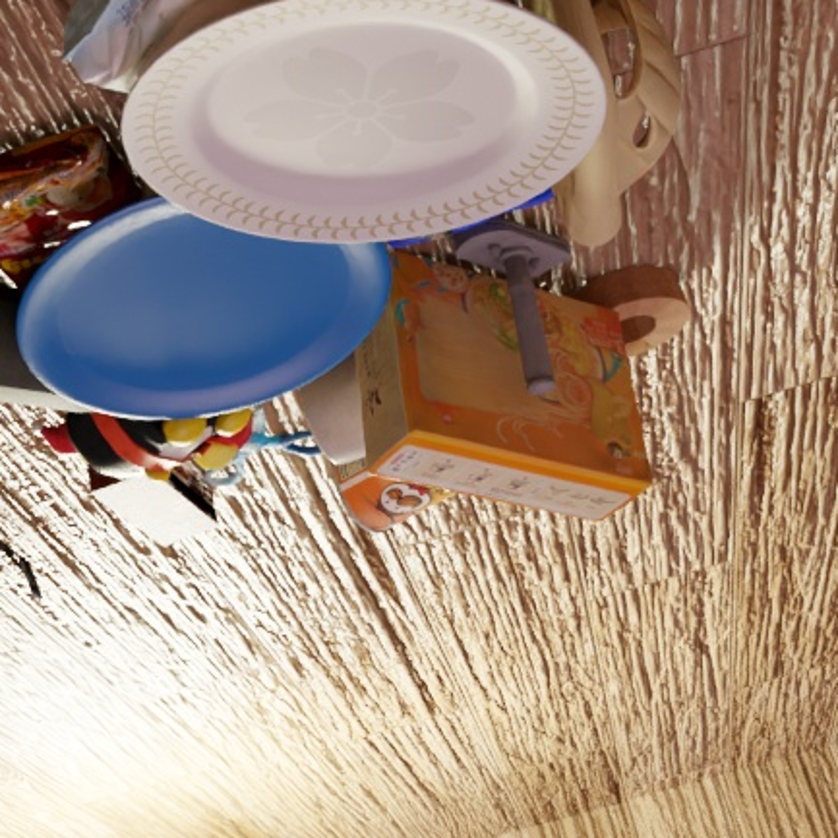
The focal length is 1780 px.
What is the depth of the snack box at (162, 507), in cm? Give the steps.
Opposite edges: (95, 497), (213, 501)
Physical size ≈ 9.4 cm
Apparent size = √((213 - 95)² + (501 - 497)²) = 118 px
Depth = focal length · physical size / apparent size = 1780 · 9.4 / 118 = 141.8 cm
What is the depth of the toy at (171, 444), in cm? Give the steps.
Opposite edges: (69, 438), (254, 432)
Physical size ≈ 13.5 cm
Apparent size = √((254 - 69)² + (438 - 432)²) = 185 px
Depth = focal length · physical size / apparent size = 1780 · 13.5 / 185 = 129.9 cm
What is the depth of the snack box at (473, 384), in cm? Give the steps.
Opposite edges: (355, 358), (640, 416)
Physical size ≈ 20.0 cm
Apparent size = √((640 - 355)² + (416 - 358)²) = 291 px
Depth = focal length · physical size / apparent size = 1780 · 20.0 / 291 = 122.3 cm
